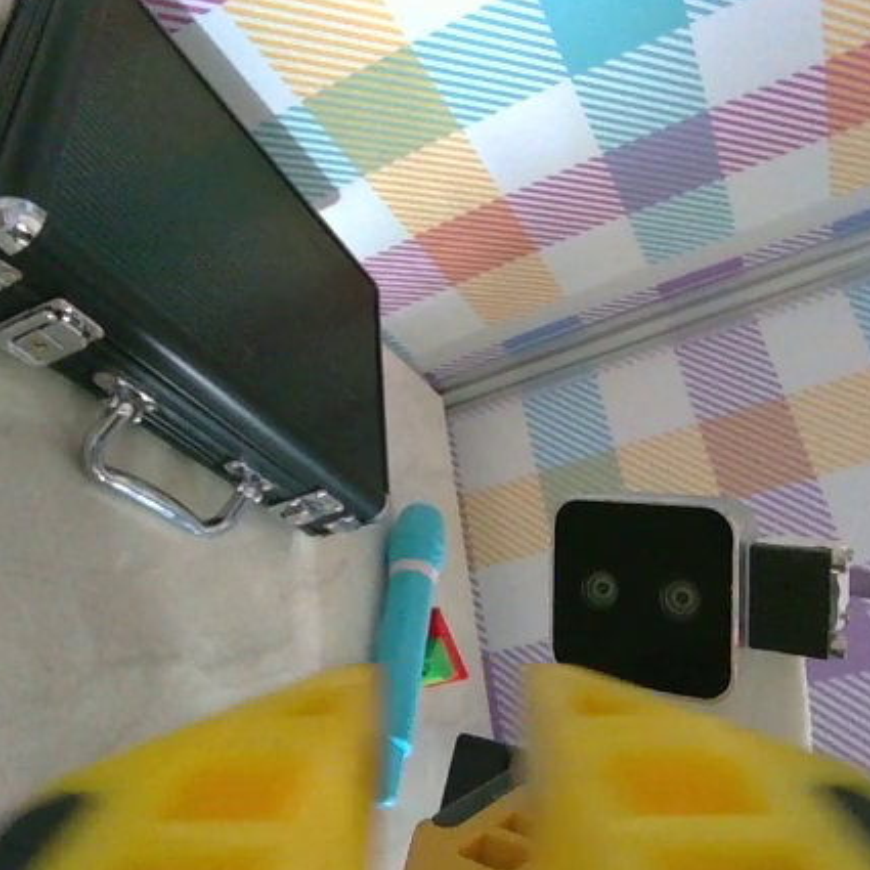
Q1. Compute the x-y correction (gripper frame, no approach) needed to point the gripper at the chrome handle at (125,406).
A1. 0.148m to the left, 0.092m down

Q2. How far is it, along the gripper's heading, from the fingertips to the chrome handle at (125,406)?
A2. 0.267m

